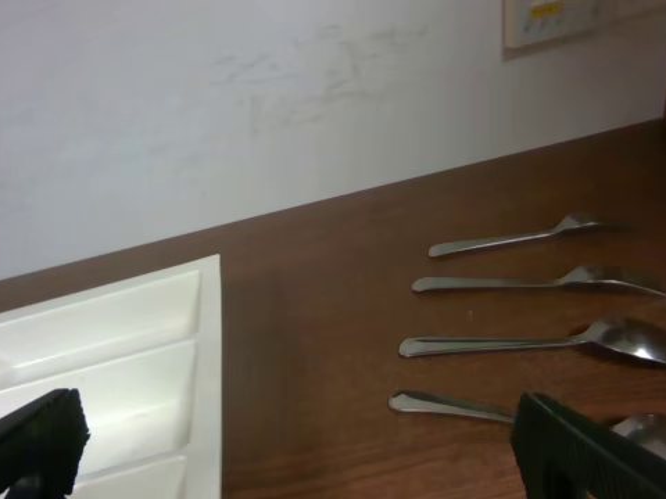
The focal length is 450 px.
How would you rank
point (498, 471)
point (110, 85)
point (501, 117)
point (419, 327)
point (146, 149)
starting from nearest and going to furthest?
1. point (498, 471)
2. point (419, 327)
3. point (110, 85)
4. point (146, 149)
5. point (501, 117)

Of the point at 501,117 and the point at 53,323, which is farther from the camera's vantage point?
the point at 501,117

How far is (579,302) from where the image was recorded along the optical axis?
0.359 m

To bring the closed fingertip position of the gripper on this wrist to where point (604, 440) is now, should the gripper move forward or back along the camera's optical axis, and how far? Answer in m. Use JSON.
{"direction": "back", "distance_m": 0.020}

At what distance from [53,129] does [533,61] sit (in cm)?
60.1

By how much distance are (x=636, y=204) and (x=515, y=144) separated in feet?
0.634

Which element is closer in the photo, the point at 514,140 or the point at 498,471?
the point at 498,471

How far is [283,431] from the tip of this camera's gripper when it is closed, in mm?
222

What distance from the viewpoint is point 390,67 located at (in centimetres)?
55.2

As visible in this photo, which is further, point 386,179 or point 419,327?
point 386,179

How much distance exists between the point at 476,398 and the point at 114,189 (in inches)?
19.79

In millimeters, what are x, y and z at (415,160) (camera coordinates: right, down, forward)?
(109, -120, 613)

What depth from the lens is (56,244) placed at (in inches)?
23.46

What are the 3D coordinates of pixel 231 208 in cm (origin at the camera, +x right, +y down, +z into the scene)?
(-14.1, -5.6, 60.9)

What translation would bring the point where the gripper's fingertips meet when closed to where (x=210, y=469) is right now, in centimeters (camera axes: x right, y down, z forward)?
(-5.4, 7.7, 12.7)

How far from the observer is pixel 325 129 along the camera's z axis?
0.576 m

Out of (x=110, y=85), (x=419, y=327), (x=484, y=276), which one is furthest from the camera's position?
(x=110, y=85)

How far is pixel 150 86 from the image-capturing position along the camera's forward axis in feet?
1.712

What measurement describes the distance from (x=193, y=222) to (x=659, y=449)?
0.533 metres

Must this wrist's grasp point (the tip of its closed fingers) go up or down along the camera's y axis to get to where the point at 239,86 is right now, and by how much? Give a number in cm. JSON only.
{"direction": "up", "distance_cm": 23.2}

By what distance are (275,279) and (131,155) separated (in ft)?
0.882

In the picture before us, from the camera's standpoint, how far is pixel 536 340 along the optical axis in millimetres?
332

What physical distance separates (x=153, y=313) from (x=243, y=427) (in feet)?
0.523

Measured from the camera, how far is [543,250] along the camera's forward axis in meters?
0.425

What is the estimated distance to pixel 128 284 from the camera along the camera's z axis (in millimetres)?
396

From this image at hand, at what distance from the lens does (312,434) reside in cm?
29.2

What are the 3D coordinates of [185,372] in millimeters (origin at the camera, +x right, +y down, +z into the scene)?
(-109, 91, 324)
